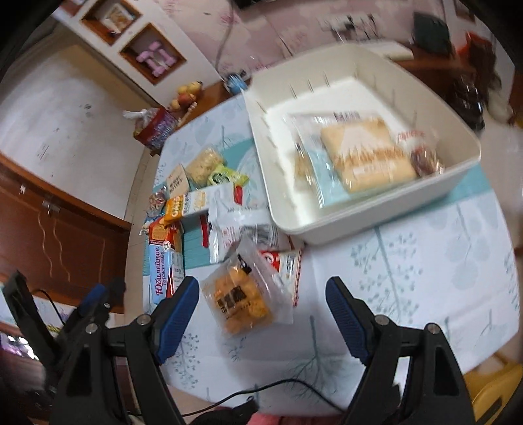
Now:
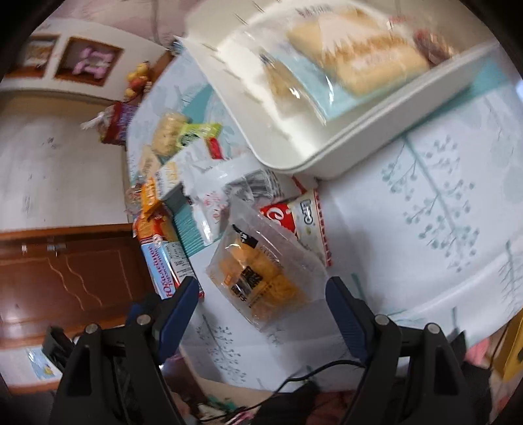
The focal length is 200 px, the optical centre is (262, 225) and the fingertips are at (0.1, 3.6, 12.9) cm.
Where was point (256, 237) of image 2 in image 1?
[251, 267]
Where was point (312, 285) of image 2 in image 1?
[280, 312]
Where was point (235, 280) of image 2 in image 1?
[224, 294]
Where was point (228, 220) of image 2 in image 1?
[235, 250]
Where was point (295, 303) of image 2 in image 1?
[263, 322]
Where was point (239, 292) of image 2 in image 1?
[222, 305]
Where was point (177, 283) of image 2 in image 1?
[172, 285]
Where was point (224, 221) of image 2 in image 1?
[231, 250]
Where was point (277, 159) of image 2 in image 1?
[282, 220]
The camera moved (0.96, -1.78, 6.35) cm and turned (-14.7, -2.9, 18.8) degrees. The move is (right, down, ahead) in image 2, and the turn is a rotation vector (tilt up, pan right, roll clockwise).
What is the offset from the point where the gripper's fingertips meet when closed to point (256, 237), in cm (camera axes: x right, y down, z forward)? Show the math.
Same point in image 1: (251, 267)
Lens distortion: small
Without the rotation = (251, 267) rotated by (14.7, 2.9, -18.8) degrees = (267, 216)
Shift in y = 216 - 237 = -21 px
Pixels from centre = 216 - 225 = -9 px
Depth = (focal length × move down - pixels from centre × move ahead) / shift = (200 × (-1.78) - (-9) × 6.35) / (-21) = (-356 - (-57.15)) / (-21) = -298.85 / (-21) = 14.2 cm
Right of the camera = (x - centre x) × depth / focal length = (256 - 262) × 14.2 / 200 = -0.4 cm
Down from the camera = (y - centre y) × depth / focal length = (237 - 225) × 14.2 / 200 = 0.9 cm
From the fingertips = (right, down, depth) - fingertips = (-0.4, 0.9, 14.2) - (0.1, 3.6, 12.9) = (-0.5, -2.7, 1.3) cm
Between the fingers? no
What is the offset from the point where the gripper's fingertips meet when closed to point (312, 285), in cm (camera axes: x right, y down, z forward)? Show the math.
Same point in image 1: (280, 312)
Lens distortion: too large to triangulate
Depth ≈ 14.4 cm
Right of the camera ≈ 3.8 cm
Down from the camera ≈ 4.6 cm
From the fingertips = (right, down, depth) - fingertips = (3.8, 4.6, 14.4) - (0.1, 3.6, 12.9) = (3.7, 1.0, 1.5) cm
Between the fingers? maybe
